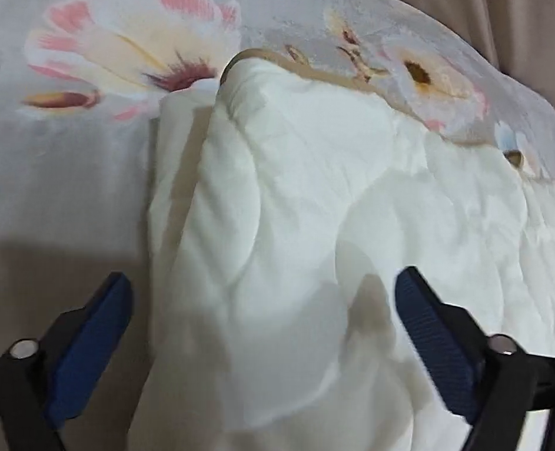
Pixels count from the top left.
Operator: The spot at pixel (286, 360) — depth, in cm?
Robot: Maybe 11.7 cm.
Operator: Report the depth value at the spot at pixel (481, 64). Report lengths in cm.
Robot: About 46.7 cm.
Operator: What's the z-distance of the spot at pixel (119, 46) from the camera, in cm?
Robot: It's about 23.3 cm away.
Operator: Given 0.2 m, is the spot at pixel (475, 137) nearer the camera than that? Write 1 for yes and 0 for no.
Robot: 0
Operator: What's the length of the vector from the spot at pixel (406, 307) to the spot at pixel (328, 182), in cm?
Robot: 6.0 cm or so.
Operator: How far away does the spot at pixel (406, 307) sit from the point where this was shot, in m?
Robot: The spot at pixel (406, 307) sits about 0.114 m away.
